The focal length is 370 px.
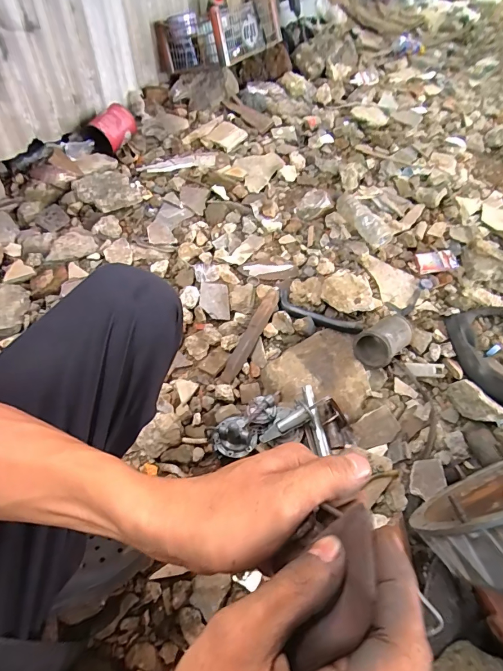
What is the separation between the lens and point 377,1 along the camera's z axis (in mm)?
1543

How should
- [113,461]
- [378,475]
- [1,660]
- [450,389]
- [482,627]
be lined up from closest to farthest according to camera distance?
[113,461], [1,660], [482,627], [378,475], [450,389]

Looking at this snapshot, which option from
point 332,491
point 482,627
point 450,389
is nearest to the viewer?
point 332,491

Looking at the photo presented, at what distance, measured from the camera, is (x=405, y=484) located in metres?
0.667

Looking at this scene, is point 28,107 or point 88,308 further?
point 28,107

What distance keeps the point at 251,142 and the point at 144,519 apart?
3.542ft

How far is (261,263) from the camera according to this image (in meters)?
0.900

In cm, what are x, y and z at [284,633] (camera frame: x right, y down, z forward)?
(1.4, 12.1, 15.1)

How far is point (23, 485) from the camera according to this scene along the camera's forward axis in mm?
244

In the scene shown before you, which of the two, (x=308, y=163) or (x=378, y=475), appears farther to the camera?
(x=308, y=163)

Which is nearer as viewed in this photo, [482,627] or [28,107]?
[482,627]

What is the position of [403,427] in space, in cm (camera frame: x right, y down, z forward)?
(29.8, 18.0, 72.5)

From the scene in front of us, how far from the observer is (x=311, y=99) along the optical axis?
118.3cm

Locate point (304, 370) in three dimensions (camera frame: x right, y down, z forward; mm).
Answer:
(109, 72, 758)

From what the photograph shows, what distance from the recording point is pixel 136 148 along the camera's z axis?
1.042m

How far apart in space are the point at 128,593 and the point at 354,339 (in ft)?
1.934

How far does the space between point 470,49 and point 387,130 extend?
2.275 ft

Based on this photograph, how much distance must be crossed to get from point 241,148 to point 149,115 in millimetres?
289

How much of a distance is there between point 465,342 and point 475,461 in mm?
238

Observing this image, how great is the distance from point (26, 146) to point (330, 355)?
88.9 centimetres

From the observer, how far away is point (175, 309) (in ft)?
1.222

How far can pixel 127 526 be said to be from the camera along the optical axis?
0.196m

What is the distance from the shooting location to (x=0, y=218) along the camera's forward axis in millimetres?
885
